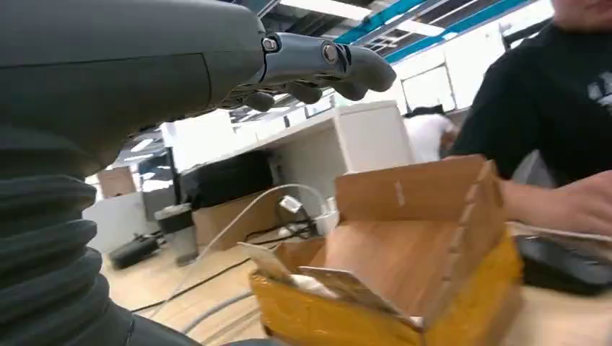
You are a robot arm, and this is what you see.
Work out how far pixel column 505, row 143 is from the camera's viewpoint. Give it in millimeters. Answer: 591 millimeters
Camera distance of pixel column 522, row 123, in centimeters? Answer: 58.5 centimeters
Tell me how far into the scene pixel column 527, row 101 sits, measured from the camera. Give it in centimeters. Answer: 58.2 centimeters
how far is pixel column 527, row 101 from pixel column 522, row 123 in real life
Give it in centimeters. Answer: 4.2 centimeters
